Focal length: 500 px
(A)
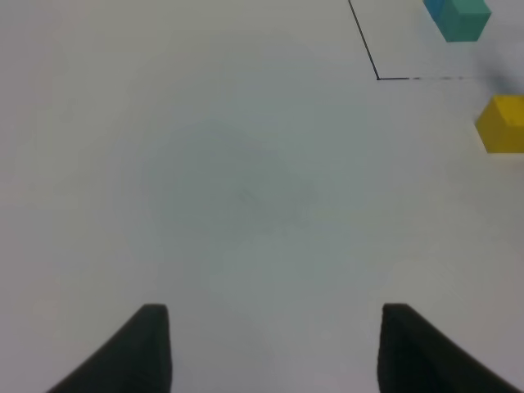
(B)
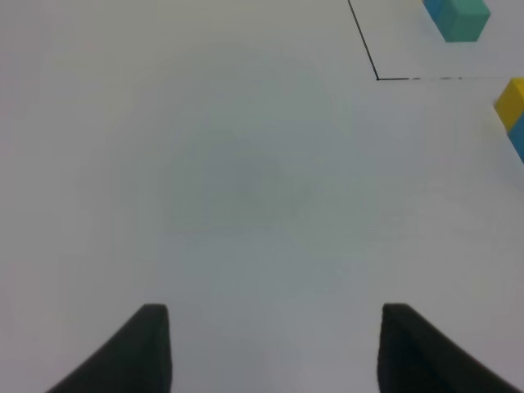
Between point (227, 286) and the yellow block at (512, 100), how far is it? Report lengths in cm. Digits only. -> 33.7
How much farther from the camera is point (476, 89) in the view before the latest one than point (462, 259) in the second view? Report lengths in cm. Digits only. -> 13.3
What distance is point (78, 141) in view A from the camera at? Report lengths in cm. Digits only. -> 46.0
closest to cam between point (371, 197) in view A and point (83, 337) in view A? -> point (83, 337) in view A
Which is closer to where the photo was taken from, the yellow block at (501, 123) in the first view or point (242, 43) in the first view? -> yellow block at (501, 123) in the first view
